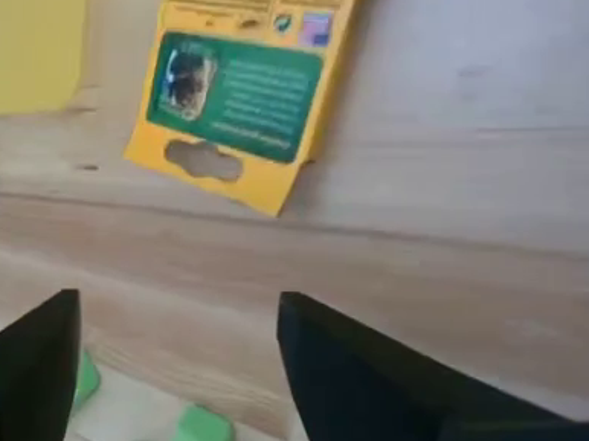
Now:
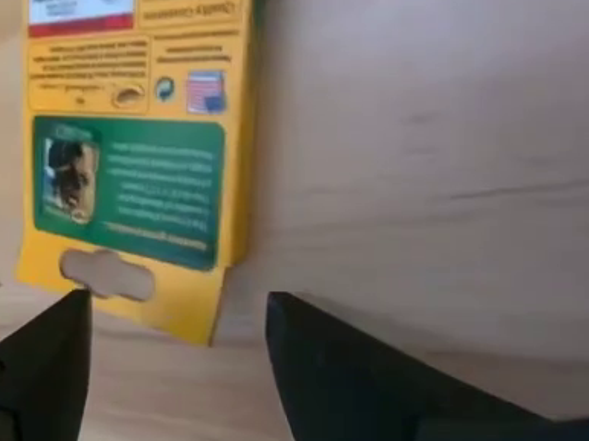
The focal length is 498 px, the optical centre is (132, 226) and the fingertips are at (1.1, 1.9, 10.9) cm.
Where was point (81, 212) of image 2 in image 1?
[191, 111]
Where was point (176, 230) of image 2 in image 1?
[268, 132]
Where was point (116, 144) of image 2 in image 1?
[233, 61]
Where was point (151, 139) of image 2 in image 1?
[263, 61]
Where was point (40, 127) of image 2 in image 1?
[169, 40]
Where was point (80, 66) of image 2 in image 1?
out of view
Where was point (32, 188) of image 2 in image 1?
[151, 88]
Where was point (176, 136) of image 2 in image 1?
[283, 61]
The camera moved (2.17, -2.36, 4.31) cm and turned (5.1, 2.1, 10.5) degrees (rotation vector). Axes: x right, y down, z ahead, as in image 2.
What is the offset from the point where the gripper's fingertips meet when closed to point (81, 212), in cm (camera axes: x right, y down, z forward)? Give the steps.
Match in image 1: (191, 111)
Lens distortion: small
Without the rotation = (191, 111) rotated by (-5.1, -2.1, -10.5) degrees = (154, 150)
Parallax in x = 154 − 81 = 73 px
Pixels from centre = 154 − 132 = 22 px
Depth = (focal length × move right − pixels from centre × move ahead) / parallax = (498 × 2.17 − 22 × 4.31) / 73 = (1080.66 − 94.82) / 73 = 985.84 / 73 = 13.5 cm
Right of the camera = (x − centre x) × depth / focal length = (81 − 132) × 13.5 / 498 = -1.4 cm
Down from the camera = (y − centre y) × depth / focal length = (212 − 226) × 13.5 / 498 = -0.4 cm
Offset = (right, down, depth) − fingertips = (-1.4, -0.4, 13.5) − (1.1, 1.9, 10.9) = (-2.5, -2.3, 2.6) cm
Between the fingers? no
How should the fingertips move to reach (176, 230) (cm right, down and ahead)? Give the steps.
Match in image 1: (268, 132)
Lens distortion: small
Without the rotation = (268, 132) rotated by (-5.1, -2.1, -10.5) degrees = (232, 157)
Parallax in y = 157 − 230 = -73 px
Pixels from centre = 157 − 226 = -69 px
Depth = (focal length × move down − pixels from centre × move ahead) / parallax = (498 × (-2.36) − (-69) × 4.31) / (-73) = (-1175.28 − (-297.39)) / (-73) = -877.89 / (-73) = 12.0 cm
Right of the camera = (x − centre x) × depth / focal length = (176 − 132) × 12.0 / 498 = 1.1 cm
Down from the camera = (y − centre y) × depth / focal length = (230 − 226) × 12.0 / 498 = 0.1 cm
Offset = (right, down, depth) − fingertips = (1.1, 0.1, 12.0) − (1.1, 1.9, 10.9) = (0.0, -1.8, 1.1) cm
Between the fingers? no
